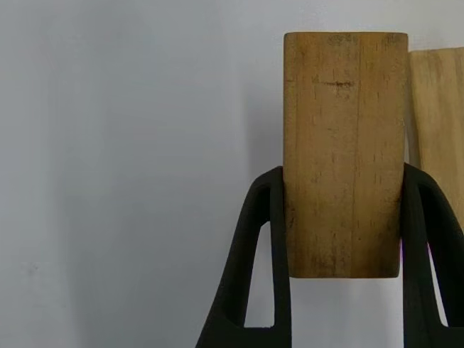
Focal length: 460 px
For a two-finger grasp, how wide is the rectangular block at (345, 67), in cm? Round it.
~3 cm
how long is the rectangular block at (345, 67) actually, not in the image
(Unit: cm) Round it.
~6 cm
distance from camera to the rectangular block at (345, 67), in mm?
~116 mm
